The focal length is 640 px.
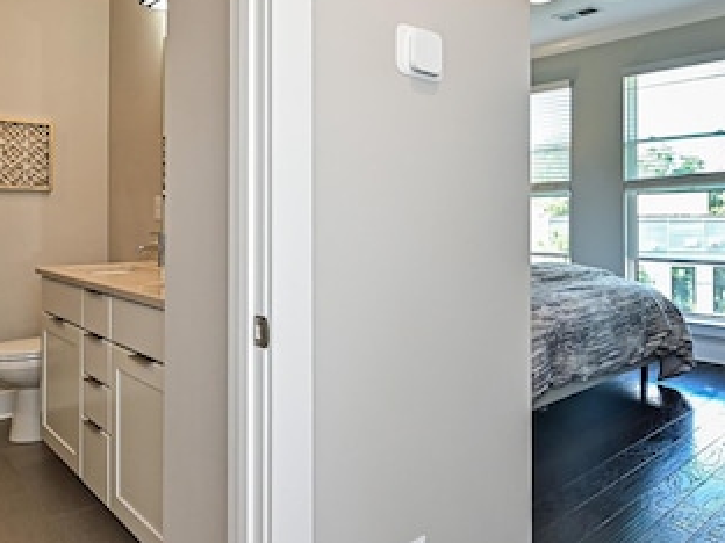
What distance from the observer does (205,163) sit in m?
1.44

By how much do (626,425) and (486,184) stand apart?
2.35 metres

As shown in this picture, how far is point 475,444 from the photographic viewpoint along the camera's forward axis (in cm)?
156

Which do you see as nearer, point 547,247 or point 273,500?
point 273,500

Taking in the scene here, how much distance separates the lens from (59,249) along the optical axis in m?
3.66

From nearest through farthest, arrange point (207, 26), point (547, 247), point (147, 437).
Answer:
point (207, 26) → point (147, 437) → point (547, 247)

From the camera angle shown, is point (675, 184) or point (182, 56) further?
point (675, 184)

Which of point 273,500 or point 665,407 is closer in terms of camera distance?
point 273,500

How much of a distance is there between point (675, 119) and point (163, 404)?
460 cm

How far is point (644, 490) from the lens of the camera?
8.62 ft

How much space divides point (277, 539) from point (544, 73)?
17.6 ft

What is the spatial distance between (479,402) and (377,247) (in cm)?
51

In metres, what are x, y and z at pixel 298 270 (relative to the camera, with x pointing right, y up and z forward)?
(-0.11, 0.01, 1.15)

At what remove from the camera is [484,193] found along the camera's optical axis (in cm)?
154

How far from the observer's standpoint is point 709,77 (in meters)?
4.68

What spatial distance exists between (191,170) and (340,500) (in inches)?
31.2

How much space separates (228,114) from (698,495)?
7.66 ft

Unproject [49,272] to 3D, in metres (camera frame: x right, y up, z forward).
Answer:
(-1.33, 0.01, 2.74)

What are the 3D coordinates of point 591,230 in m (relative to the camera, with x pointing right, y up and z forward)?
(1.94, 0.37, 5.45)

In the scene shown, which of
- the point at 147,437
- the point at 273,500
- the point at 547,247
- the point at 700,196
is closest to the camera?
the point at 273,500

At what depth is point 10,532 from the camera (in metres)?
2.31

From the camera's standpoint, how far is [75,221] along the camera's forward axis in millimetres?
3706

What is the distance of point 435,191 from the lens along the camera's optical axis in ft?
4.61
